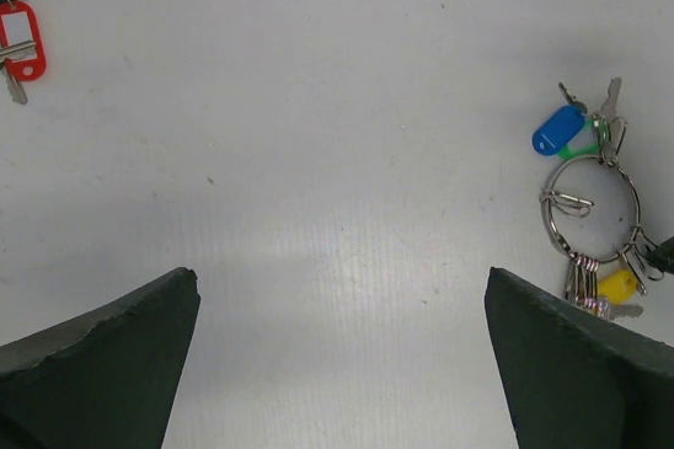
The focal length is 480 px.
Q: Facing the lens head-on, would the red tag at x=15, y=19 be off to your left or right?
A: Right.
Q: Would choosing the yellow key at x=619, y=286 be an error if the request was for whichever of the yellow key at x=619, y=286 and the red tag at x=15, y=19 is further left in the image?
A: Yes.
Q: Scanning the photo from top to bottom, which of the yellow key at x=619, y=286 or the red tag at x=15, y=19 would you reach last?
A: The yellow key.
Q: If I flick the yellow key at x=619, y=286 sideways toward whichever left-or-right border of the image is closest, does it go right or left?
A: Right.
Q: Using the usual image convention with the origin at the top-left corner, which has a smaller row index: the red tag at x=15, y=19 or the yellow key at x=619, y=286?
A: The red tag.
